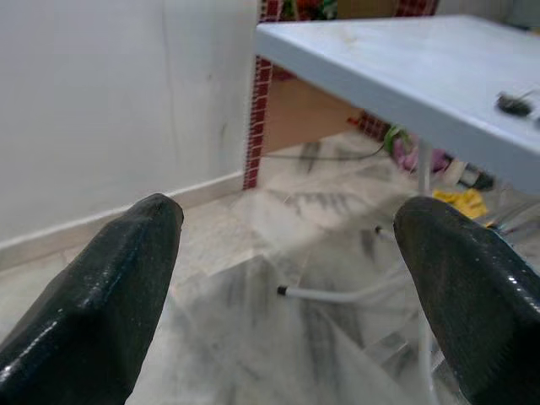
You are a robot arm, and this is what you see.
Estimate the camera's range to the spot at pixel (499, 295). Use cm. about 6.1 cm
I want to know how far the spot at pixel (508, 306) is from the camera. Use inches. about 2.3 in
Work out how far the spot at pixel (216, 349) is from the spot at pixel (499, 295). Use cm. about 91.6 cm
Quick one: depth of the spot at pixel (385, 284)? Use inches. about 31.6 in
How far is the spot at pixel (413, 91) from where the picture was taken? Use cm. about 39.7 cm
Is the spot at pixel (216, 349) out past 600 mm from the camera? yep
